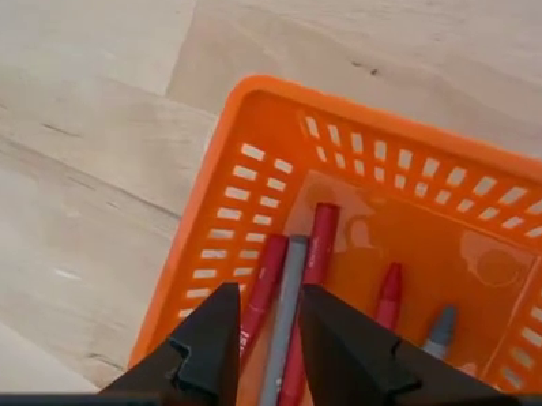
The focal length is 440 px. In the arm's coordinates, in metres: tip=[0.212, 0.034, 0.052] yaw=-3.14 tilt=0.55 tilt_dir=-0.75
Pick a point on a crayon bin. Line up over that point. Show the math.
Crayon bin: pixel (527, 241)
Where the gripper would land: (327, 276)
Error right in the picture ≈ 0.065 m
Error up in the picture ≈ 0.014 m
Picture right, in the arm's axes = (cos(yaw), sin(yaw)) = (cos(-3.14), sin(-3.14)) = (-1.000, -0.002)
Picture up, in the arm's axes = (-sin(yaw), cos(yaw)) = (0.002, -1.000)
Move = error right × picture right + error up × picture up = 0.065 × (-1.000, -0.002) + 0.014 × (0.002, -1.000) = (-0.065, -0.014) m
Goal = tip + move = (0.212, 0.034) + (-0.065, -0.014) = (0.147, 0.020) m
Distance to move = √((-0.065)² + (-0.014)²) = 0.066 m
Already lined up (within 0.02 m)? 0.066 ≥ 0.02, so no
